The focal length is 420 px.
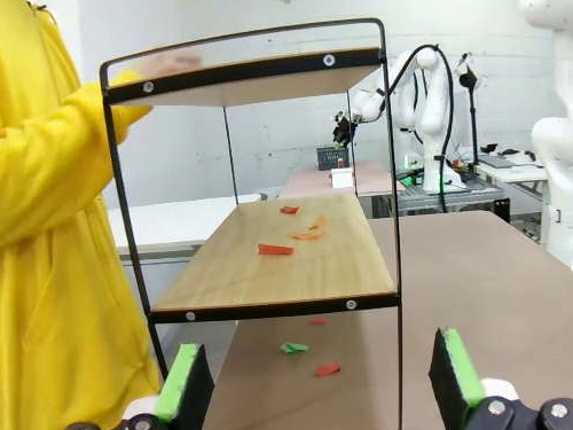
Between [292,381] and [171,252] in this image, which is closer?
[292,381]

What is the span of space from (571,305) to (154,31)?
2.917m

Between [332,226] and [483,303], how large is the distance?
11.24 inches

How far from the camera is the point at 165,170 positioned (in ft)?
9.054

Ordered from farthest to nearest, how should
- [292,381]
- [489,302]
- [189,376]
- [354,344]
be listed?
[489,302]
[354,344]
[292,381]
[189,376]

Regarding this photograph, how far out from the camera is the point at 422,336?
0.519 m

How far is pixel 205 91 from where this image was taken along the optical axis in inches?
11.69

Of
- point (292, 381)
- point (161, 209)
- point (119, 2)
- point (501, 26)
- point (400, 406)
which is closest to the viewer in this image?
point (400, 406)

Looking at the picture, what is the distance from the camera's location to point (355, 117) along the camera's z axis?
2091 millimetres

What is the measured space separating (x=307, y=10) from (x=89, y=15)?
6.968 feet

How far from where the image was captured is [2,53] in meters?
0.341

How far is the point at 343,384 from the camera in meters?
0.446

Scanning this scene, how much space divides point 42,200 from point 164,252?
87.5 cm

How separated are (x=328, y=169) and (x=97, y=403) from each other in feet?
7.355

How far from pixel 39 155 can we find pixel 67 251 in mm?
147

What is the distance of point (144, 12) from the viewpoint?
2.485 m

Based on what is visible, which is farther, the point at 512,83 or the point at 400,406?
the point at 512,83

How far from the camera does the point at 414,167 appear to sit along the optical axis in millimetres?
2372

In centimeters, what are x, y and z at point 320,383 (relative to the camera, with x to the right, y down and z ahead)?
(3.9, 19.5, 45.4)

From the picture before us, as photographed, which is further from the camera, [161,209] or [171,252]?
[161,209]

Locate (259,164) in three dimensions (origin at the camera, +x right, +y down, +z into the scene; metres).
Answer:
(-0.237, -0.444, 3.626)

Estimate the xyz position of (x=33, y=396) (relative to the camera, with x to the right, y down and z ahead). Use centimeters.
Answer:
(-27.1, 19.3, 35.7)

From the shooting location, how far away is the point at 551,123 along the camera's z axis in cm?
86.0
